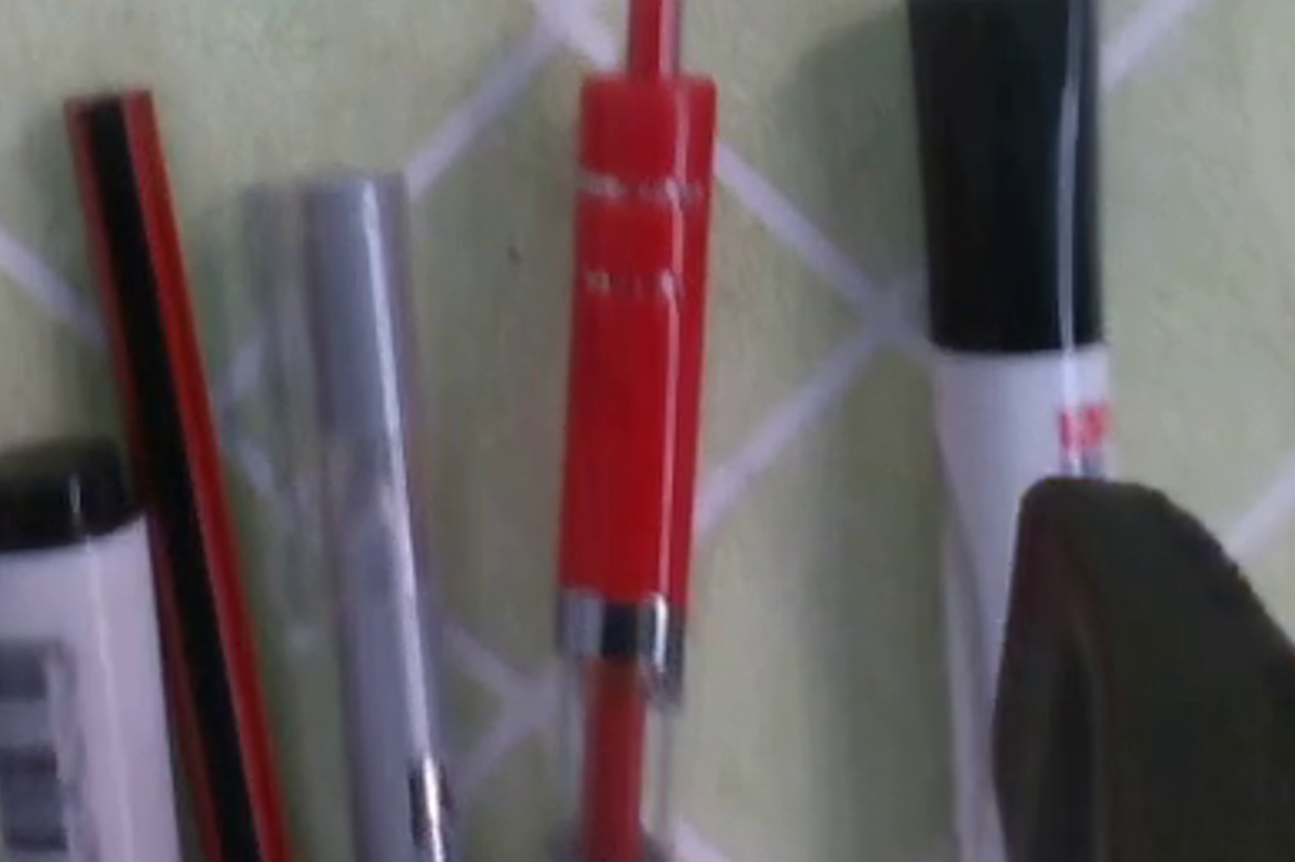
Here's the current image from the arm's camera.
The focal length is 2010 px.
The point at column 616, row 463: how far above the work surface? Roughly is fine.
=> Its height is 16 mm.
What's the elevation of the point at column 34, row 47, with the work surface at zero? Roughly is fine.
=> Its height is 0 mm.
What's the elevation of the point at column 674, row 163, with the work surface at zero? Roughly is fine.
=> Its height is 17 mm.
